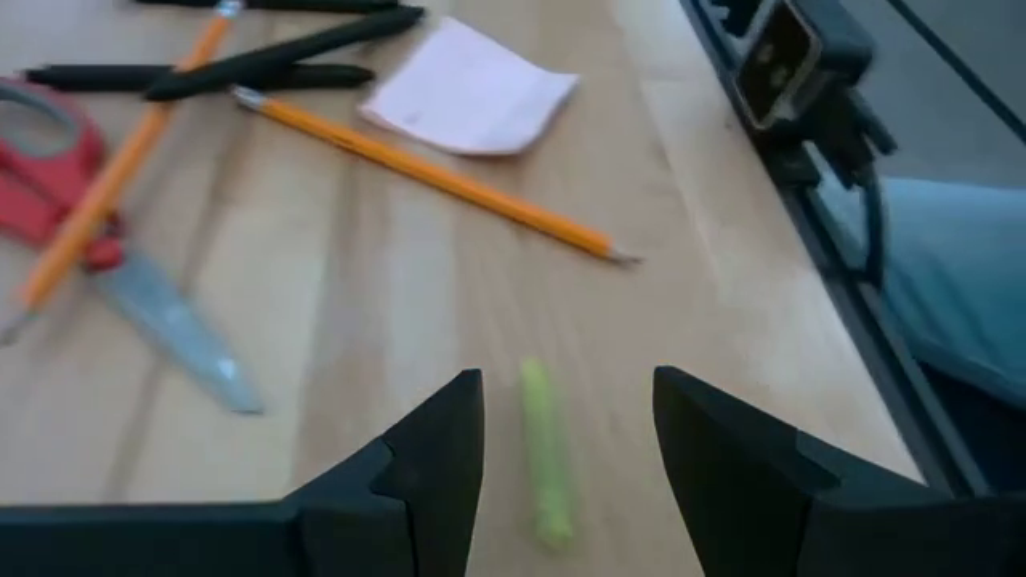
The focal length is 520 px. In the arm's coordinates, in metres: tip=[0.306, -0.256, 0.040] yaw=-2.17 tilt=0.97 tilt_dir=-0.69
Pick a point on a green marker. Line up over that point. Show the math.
Green marker: pixel (545, 449)
Where the gripper would land: (531, 453)
Error right in the image ≈ 0.004 m
Error up in the image ≈ 0.001 m
Image right, in the arm's axes = (cos(yaw), sin(yaw)) = (cos(-2.17), sin(-2.17)) = (-0.564, -0.826)
Image up, in the arm's axes = (-sin(yaw), cos(yaw)) = (0.826, -0.564)
Move = error right · image right + error up · image up = 0.004 · (-0.564, -0.826) + 0.001 · (0.826, -0.564) = (-0.001, -0.004) m
New position = tip + move = (0.306, -0.256) + (-0.001, -0.004) = (0.305, -0.260) m
Distance to move = √((-0.001)² + (-0.004)²) = 0.004 m
Lined up before the move (within 0.02 m)? 0.004 < 0.02, so yes
